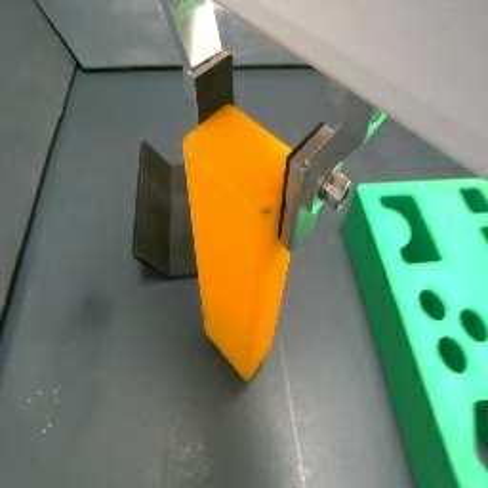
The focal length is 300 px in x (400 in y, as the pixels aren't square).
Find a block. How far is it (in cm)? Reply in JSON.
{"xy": [235, 166], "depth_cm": 13.6}
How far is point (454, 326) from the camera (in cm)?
23.2
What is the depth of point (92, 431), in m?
0.233
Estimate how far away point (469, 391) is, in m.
0.209
